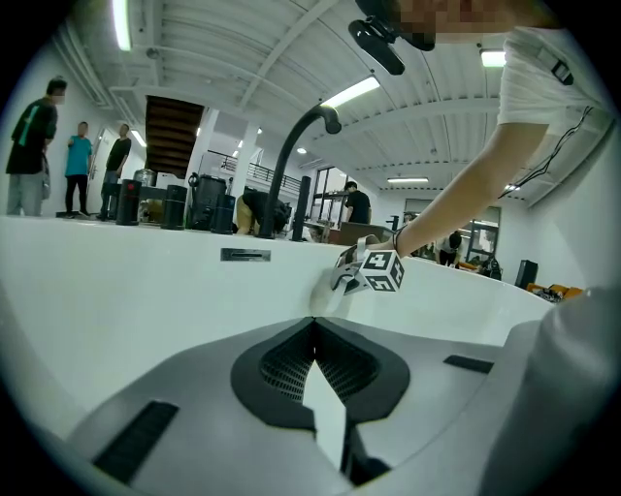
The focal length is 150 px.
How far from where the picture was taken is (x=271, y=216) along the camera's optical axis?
1.103 ft

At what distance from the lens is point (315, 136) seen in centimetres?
288.8

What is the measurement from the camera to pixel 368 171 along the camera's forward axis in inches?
159.25

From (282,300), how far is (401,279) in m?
0.285

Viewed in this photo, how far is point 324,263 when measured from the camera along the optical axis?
1.484 feet

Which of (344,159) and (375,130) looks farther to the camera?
(344,159)

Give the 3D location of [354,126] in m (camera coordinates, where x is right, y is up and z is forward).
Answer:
(0.819, 2.220, 2.215)

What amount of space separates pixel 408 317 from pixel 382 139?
3.365 metres

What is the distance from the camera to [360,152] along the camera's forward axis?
320.3 centimetres

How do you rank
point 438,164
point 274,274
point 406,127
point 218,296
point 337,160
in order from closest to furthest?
point 218,296, point 274,274, point 406,127, point 438,164, point 337,160

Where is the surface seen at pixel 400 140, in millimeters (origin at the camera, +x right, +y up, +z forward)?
(1836, 2147, 2338)

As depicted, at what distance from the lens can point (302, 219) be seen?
15.86 inches

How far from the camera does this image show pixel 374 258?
28.2 cm

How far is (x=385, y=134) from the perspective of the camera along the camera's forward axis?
7.491 feet

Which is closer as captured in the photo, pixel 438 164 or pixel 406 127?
pixel 406 127

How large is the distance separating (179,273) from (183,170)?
437.1 cm

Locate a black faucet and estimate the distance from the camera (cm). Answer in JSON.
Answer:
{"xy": [282, 161], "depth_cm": 31.3}

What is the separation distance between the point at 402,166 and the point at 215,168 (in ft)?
15.855
